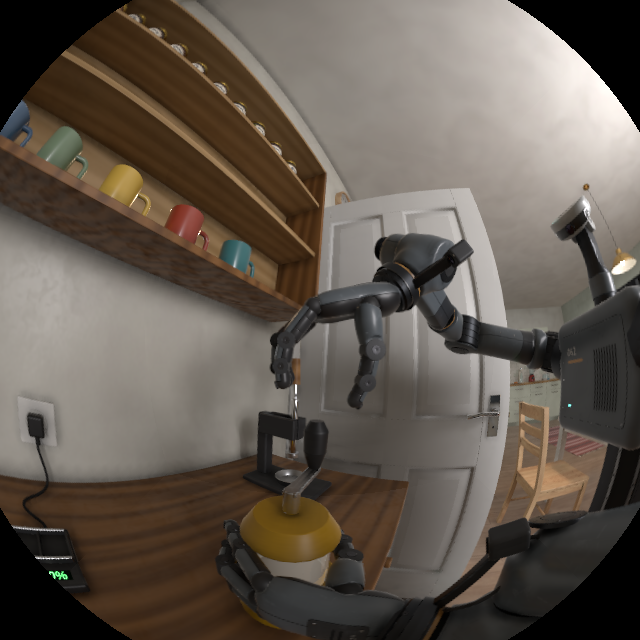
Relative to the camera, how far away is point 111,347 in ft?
0.982

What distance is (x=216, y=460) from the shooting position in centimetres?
49.2

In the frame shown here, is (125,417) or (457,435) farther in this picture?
(457,435)

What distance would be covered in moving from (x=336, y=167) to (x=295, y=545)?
76.49 inches

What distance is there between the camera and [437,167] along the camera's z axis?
1.294 meters

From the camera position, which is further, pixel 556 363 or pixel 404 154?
pixel 404 154

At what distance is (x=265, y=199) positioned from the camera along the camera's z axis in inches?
28.94

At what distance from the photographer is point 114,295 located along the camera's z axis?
1.014ft

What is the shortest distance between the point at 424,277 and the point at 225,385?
0.561 metres

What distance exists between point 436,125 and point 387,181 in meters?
0.668

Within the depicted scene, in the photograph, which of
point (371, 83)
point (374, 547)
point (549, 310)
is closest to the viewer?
point (374, 547)

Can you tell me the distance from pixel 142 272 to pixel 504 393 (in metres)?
1.098

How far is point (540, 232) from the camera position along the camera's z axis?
154.9cm

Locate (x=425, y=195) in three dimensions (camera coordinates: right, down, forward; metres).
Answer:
(0.500, -0.590, 0.864)

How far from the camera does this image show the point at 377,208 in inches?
37.58

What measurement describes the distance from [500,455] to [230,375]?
94.9 centimetres

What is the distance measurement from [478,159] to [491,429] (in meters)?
1.803

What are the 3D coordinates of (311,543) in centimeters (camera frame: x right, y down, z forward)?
(-0.7, 17.9, 11.5)

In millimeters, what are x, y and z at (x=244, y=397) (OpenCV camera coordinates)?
(-231, 237, 629)

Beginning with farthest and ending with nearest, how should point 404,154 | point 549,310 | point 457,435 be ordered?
point 549,310, point 404,154, point 457,435

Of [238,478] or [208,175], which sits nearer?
[208,175]

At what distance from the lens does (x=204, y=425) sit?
484 millimetres

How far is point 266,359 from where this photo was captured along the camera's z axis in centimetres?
73.8
